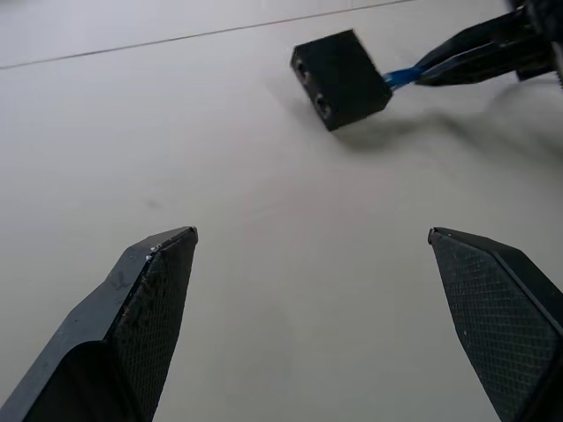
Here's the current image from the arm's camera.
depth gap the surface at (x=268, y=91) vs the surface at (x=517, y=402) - 18.1 centimeters
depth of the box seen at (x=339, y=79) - 22.4 centimeters
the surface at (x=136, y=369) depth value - 6.3 centimeters
